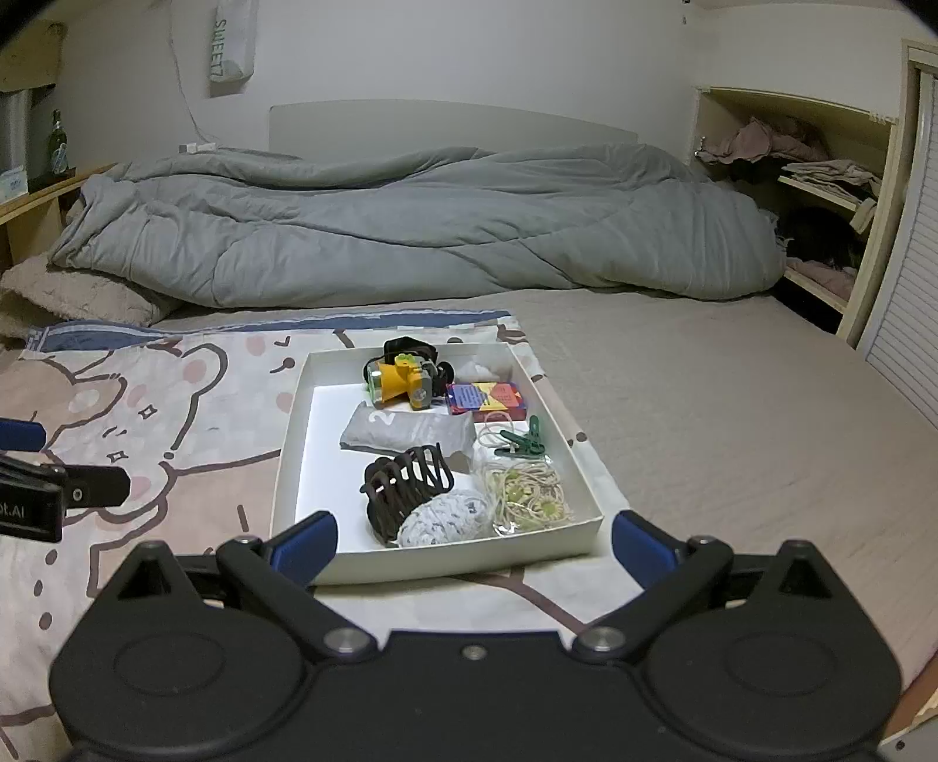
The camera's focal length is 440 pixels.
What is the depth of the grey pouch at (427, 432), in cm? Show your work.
True span ≈ 14.3 cm
Edge pixels: (347, 424), (475, 437)
Apparent span = √((475 - 347)² + (437 - 424)²) = 129 px
Depth = focal length × true span / apparent span = 440 × 14.3 / 129 = 48.8 cm
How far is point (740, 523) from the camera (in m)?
0.410
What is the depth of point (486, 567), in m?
0.341
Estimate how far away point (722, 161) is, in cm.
109.2
